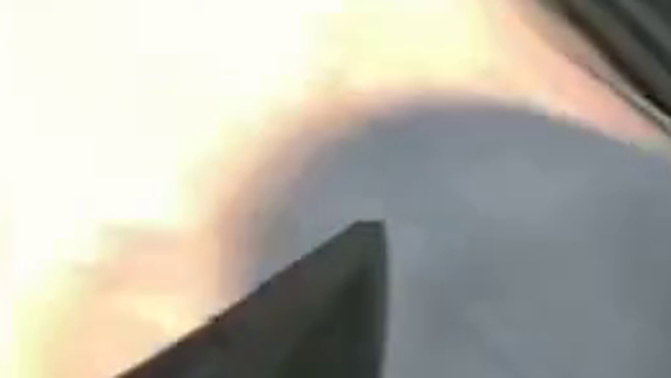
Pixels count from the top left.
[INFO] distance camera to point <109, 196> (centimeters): 32
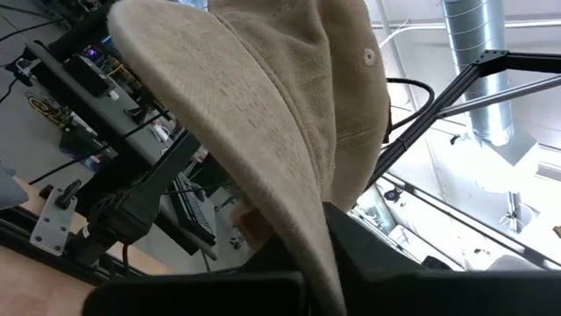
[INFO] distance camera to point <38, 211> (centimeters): 49
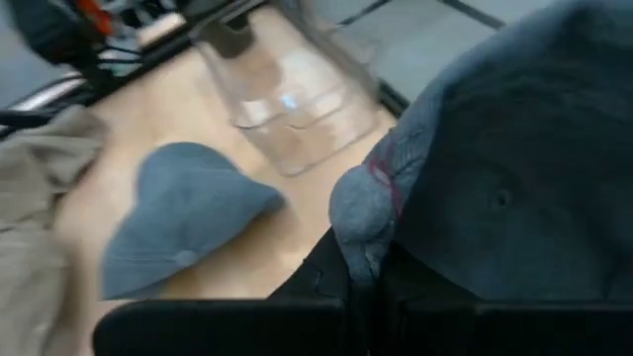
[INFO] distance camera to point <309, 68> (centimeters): 52
